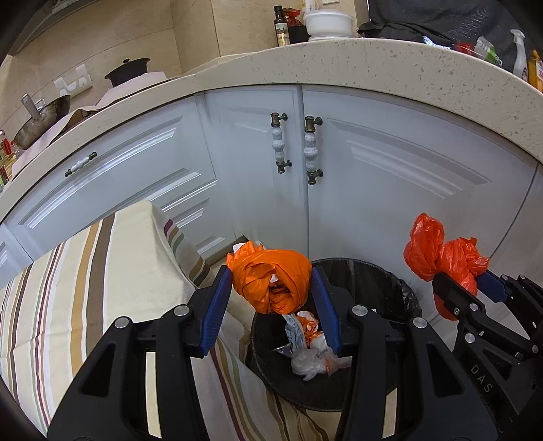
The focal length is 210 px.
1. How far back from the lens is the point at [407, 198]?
about 237 mm
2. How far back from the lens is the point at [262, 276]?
about 107 mm
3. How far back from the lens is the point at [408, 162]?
about 211 mm
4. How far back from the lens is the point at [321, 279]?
about 102 mm
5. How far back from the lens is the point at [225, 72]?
about 360 mm
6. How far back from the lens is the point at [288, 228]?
about 552 mm
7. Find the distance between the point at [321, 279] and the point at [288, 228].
about 450 mm
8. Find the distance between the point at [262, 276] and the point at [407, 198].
about 233 mm
